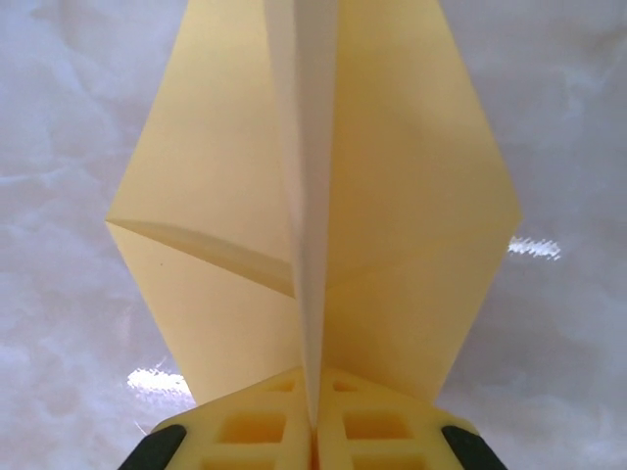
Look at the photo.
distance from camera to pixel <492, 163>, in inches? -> Around 3.8 in.
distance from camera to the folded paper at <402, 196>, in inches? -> Around 3.8 in.
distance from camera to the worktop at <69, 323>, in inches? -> Around 4.4 in.
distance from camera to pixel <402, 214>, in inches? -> Around 3.8 in.
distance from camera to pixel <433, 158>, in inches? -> Around 3.7 in.
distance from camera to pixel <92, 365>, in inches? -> Around 4.4 in.
